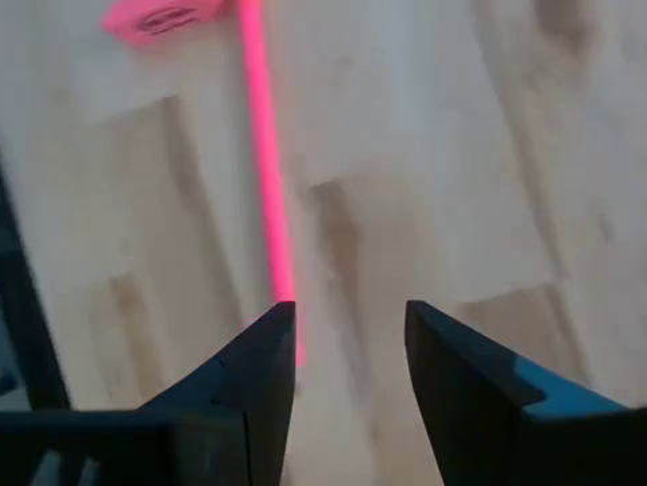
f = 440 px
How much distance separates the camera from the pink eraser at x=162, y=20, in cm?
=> 18.3 centimeters
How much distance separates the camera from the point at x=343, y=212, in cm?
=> 18.0 centimeters
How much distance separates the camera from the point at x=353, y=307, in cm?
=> 18.2 centimeters
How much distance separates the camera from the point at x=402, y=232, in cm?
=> 17.8 centimeters
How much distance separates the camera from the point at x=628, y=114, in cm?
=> 16.5 centimeters
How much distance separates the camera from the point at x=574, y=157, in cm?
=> 16.8 centimeters
